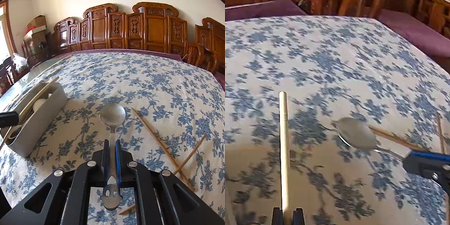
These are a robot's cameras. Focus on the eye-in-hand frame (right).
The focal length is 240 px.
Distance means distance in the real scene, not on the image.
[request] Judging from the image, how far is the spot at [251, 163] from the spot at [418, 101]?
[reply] 31.3 centimeters
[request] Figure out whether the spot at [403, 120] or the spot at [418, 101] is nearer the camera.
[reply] The spot at [403, 120]
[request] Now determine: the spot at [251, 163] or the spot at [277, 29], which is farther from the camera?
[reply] The spot at [277, 29]
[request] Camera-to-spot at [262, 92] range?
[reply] 35.0 centimeters
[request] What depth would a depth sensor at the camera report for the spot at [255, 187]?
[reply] 22.6 centimeters
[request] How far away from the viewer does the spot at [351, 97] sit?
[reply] 38.5 centimeters
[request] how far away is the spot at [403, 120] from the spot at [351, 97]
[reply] 9.0 centimeters
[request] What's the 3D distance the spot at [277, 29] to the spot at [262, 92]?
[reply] 28.0 centimeters
